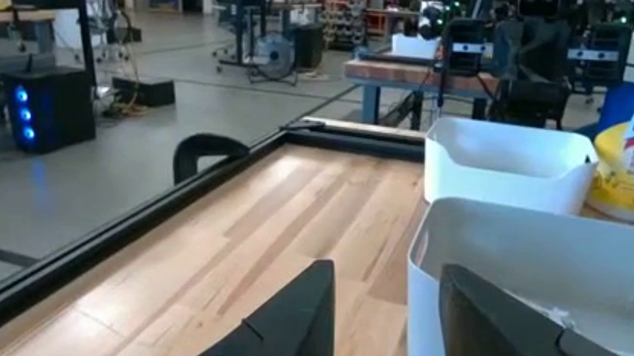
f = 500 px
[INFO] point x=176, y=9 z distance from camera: 598.9 centimetres
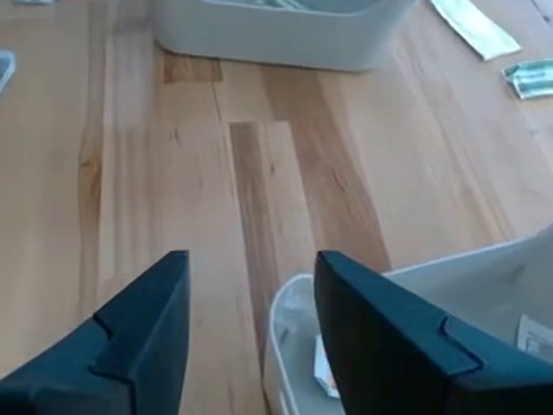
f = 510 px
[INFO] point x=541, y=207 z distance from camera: 36.3 centimetres
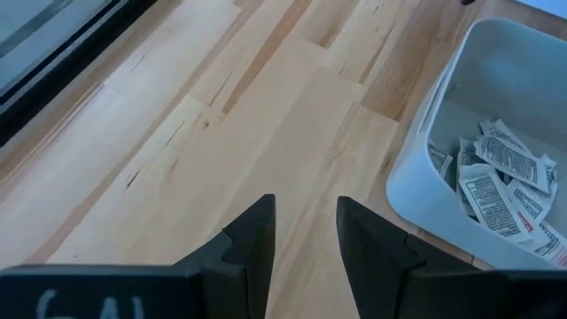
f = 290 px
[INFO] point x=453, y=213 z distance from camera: 16.6 centimetres
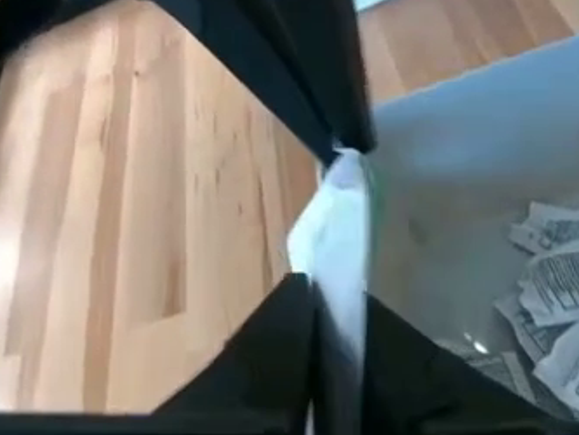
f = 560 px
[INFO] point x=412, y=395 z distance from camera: 6.4 centimetres
